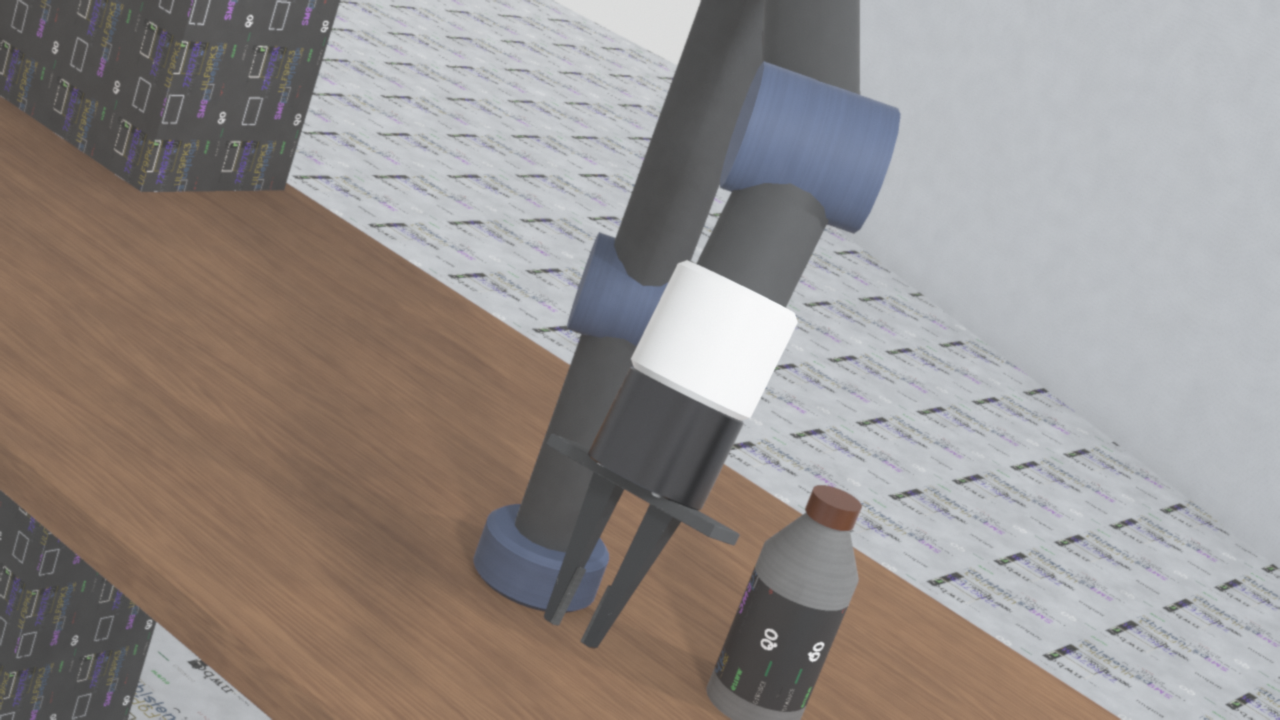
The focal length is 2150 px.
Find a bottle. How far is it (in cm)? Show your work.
Pixel: (789, 613)
Edges: (746, 588), (839, 626)
Span in pixels = √((839 − 746)² + (626 − 588)²) = 100 px
Real span ≈ 5.7 cm
Depth = focal length × real span ÷ span in pixels = 2150 × 5.7 ÷ 100 = 122.5 cm
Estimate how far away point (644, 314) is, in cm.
122.9
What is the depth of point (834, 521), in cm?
121.2
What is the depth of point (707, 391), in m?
0.95
